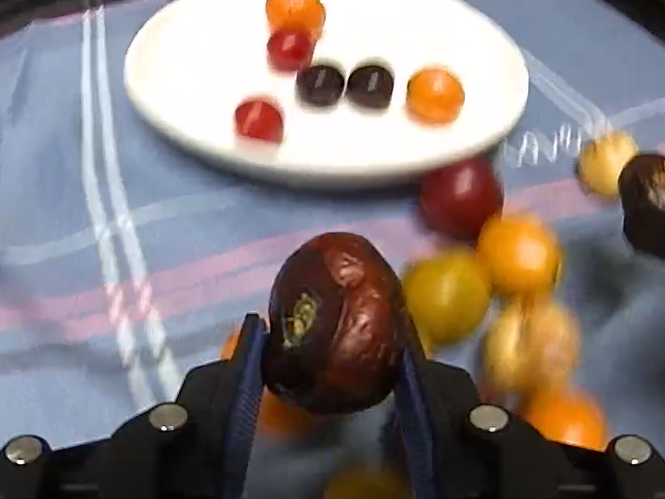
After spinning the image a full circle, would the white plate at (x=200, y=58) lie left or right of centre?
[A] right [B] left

[B] left

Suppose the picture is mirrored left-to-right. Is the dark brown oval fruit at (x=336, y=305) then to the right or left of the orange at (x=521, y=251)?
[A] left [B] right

[B] right

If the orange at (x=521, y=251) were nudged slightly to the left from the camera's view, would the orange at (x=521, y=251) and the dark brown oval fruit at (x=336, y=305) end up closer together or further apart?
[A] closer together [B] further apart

[A] closer together

